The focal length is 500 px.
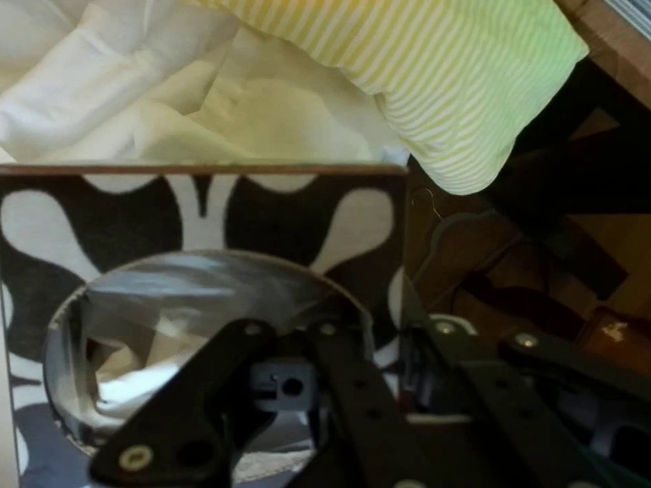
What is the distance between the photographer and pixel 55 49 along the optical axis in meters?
0.272

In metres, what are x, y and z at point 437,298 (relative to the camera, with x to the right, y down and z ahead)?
(0.251, 0.123, 1.138)

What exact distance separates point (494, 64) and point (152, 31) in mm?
209

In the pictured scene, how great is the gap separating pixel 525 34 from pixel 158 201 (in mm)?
301

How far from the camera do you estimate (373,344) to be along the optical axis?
0.122m

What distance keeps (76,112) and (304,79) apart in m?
0.136

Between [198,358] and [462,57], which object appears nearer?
[198,358]

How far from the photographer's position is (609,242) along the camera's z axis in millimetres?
1149

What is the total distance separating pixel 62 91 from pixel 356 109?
0.173 metres

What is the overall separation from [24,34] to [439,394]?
0.321 metres

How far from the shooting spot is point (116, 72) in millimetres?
286

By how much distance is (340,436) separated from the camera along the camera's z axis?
91 millimetres

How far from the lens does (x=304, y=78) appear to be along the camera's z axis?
29.3 centimetres

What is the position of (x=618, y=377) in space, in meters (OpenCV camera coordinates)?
(0.062, 0.028, 0.110)

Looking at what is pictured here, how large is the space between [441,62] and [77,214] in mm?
237

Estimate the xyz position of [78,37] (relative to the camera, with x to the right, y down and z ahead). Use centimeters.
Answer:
(-14.0, -11.7, 27.4)

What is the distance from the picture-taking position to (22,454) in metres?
0.135

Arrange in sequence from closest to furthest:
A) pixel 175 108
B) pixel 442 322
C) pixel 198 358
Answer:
pixel 198 358 → pixel 442 322 → pixel 175 108

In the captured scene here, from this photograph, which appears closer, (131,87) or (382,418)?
(382,418)

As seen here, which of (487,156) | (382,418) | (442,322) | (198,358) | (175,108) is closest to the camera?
(382,418)

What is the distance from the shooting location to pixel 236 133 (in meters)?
0.289

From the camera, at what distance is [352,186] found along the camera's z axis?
0.125 metres
